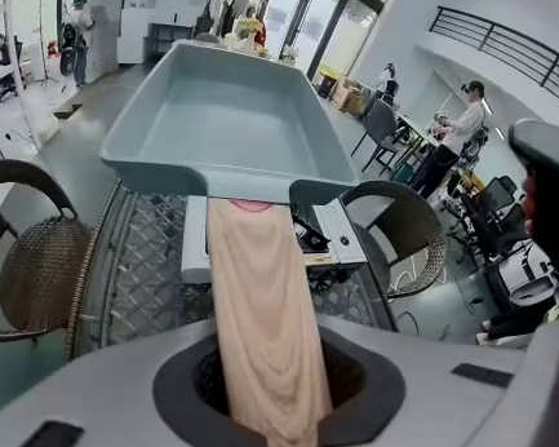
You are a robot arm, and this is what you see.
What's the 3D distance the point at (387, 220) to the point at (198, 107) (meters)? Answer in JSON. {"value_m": 1.056}
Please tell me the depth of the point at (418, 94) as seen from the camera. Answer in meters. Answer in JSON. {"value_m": 4.285}
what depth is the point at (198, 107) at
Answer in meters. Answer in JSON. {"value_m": 0.134}
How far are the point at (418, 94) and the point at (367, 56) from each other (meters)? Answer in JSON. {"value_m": 2.104}
